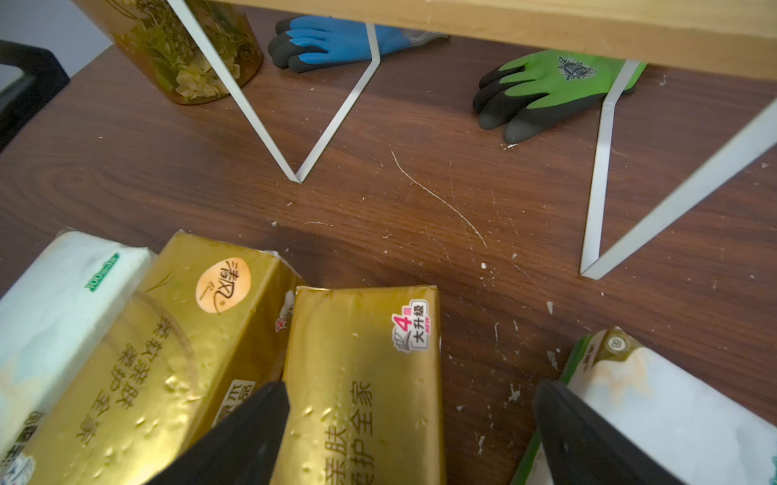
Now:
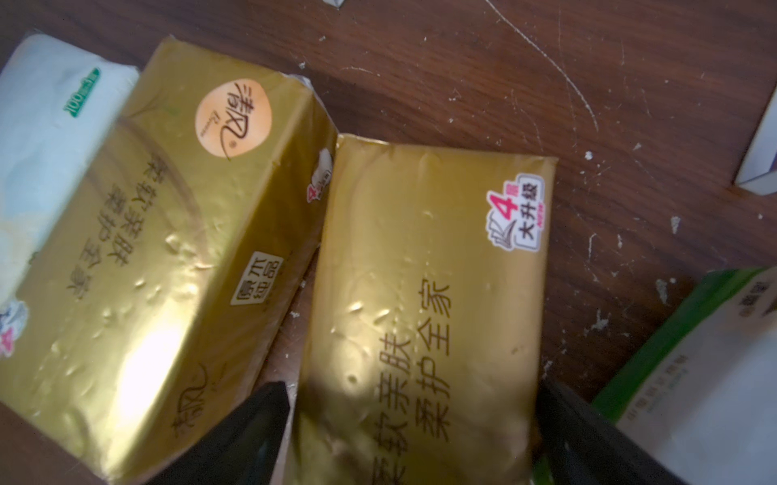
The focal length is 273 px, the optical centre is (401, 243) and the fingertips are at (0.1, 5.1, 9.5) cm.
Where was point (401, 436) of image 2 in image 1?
out of view
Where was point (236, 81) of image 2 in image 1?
[227, 259]
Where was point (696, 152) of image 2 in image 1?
[552, 255]
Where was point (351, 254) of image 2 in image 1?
[305, 370]
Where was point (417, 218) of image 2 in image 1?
[348, 339]
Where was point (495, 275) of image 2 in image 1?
[400, 370]
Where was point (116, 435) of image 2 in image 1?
out of view
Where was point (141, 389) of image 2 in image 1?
out of view
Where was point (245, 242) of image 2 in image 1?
[227, 373]
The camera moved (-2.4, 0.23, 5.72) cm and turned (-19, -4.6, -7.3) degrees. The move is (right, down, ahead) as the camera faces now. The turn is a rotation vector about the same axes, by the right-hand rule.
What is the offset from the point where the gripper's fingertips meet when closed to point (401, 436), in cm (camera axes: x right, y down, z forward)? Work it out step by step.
Same point in image 1: out of view, so can't triangulate
Depth ~ 8.2 cm
Right of the camera ~ 0.0 cm
Down from the camera ~ 5.5 cm
From the fingertips = (right, down, depth) - fingertips = (0.0, 5.5, 8.2) - (0.1, 5.1, 9.5) = (-0.1, 0.4, -1.3) cm
Would closing now pinch that exact spot? yes
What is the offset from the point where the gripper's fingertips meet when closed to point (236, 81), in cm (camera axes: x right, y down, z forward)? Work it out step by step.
Same point in image 1: (227, 259)
Lens distortion: small, but non-square pixels can throw off triangulation
Depth ~ 11.5 cm
Right of the camera ~ -7.0 cm
Down from the camera ~ -6.4 cm
From the fingertips = (right, down, depth) - fingertips = (-7.0, -6.4, 11.5) - (0.1, 5.1, 9.5) = (-7.1, -11.5, 2.0) cm
Would closing now pinch that exact spot? no
